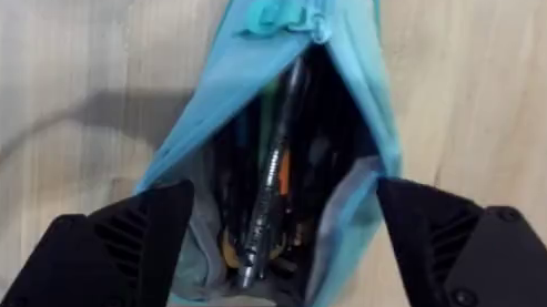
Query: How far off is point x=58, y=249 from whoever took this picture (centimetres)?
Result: 12.8 centimetres
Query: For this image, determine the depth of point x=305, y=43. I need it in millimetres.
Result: 180 millimetres
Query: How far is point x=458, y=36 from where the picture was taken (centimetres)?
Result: 28.9 centimetres
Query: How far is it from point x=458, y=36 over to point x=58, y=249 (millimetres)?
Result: 282 millimetres
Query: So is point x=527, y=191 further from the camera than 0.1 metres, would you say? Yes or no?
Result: yes
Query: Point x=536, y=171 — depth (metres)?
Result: 0.324 metres
